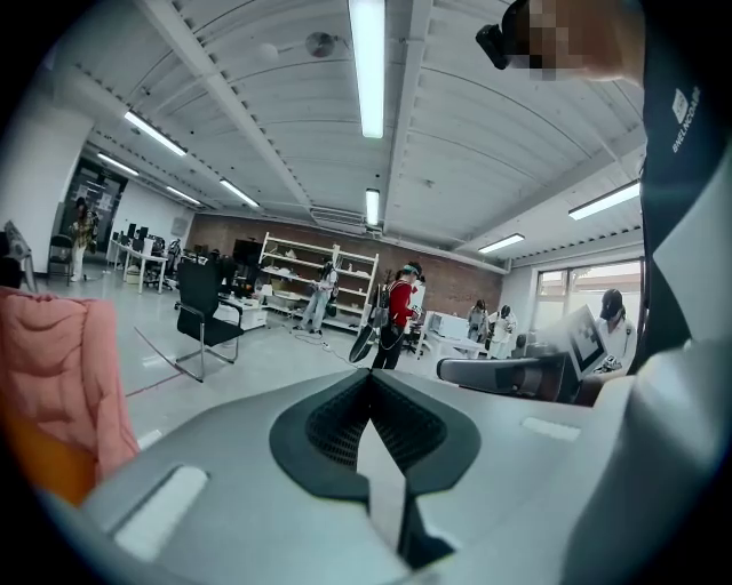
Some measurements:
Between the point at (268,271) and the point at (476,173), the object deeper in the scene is the point at (268,271).
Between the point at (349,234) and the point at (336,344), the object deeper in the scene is the point at (349,234).
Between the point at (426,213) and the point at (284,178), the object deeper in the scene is the point at (426,213).
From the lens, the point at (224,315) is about 6.3 feet away.
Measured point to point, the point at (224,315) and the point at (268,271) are 7.7 feet apart.
